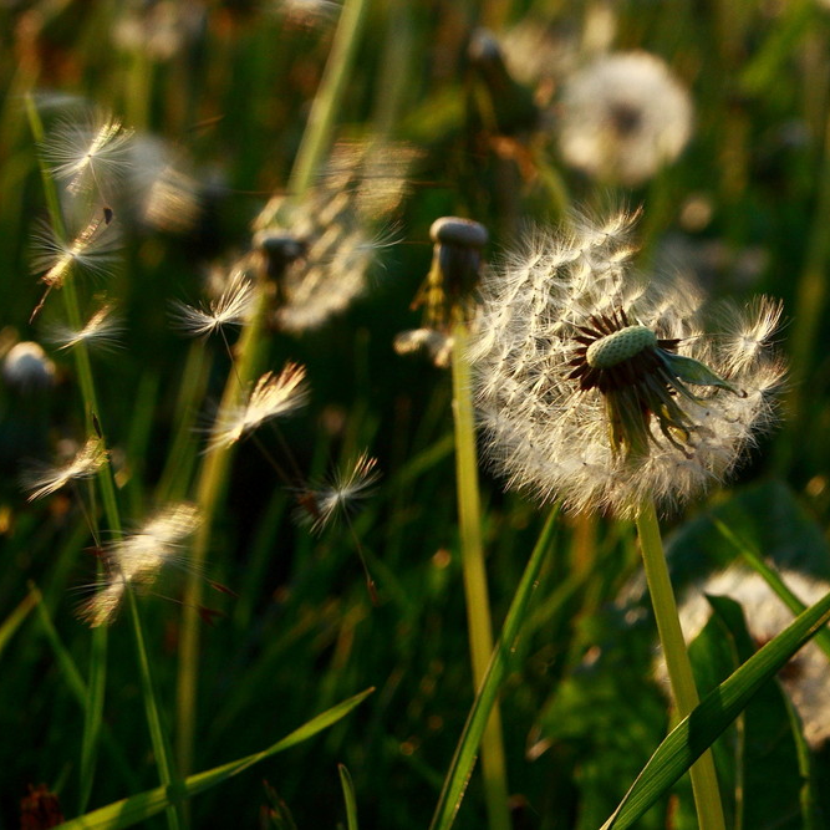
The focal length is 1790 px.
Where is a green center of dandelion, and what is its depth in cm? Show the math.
Location: (640, 382)
Edge pixels: (587, 320), (690, 456)
Size in pixels = sqrt((690 - 587)^2 + (456 - 320)^2) = 171 px
Real size: about 2.3 cm
Depth = focal length * real size / size in pixels = 1790 * 2.3 / 171 = 24.1 cm
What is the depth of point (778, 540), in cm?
36.0
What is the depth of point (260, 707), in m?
0.339
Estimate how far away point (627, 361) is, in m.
0.241
